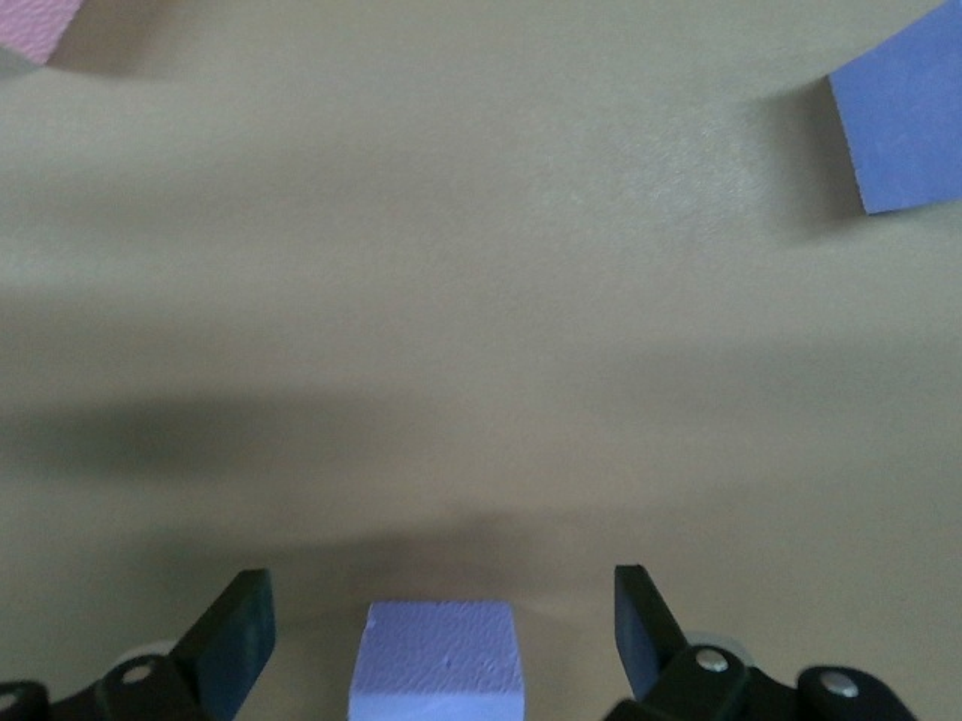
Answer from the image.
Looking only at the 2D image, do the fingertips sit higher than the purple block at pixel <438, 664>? yes
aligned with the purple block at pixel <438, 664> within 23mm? no
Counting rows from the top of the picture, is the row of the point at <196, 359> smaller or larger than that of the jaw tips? smaller
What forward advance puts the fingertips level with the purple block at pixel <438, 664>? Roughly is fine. 0.04m
